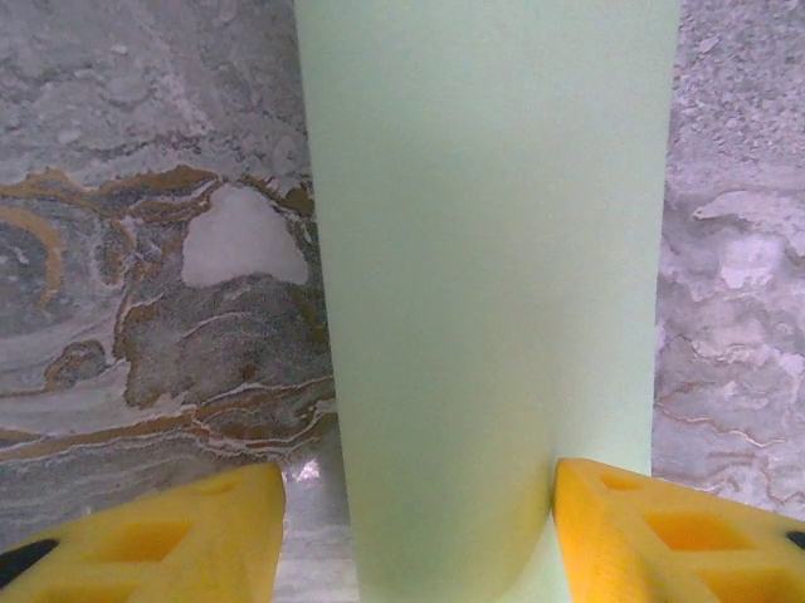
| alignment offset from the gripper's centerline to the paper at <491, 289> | Right by 1.4 cm, then up by 3.3 cm |
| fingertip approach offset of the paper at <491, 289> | 1.9 cm |
